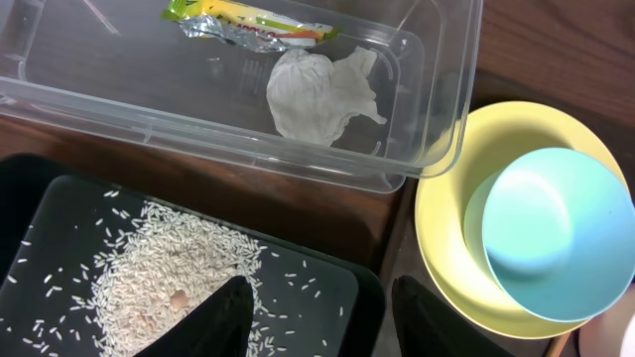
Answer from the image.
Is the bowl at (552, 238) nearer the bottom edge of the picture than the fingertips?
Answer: No.
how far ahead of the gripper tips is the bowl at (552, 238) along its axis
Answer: Around 0.150 metres forward.
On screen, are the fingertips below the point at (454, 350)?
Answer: No.
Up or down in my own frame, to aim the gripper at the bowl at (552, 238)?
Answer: Move down.
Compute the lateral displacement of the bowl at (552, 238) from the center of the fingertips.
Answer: Maybe 0.197 metres right.
